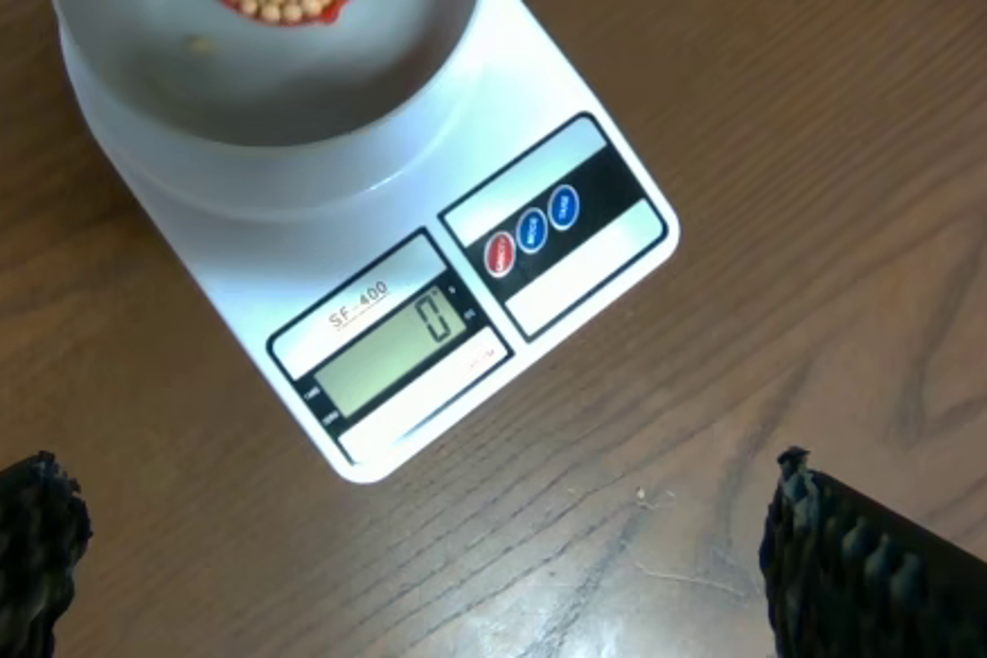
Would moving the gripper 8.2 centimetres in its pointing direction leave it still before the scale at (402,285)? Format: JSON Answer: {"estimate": true}
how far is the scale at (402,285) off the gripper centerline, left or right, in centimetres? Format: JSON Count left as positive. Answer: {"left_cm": 1}
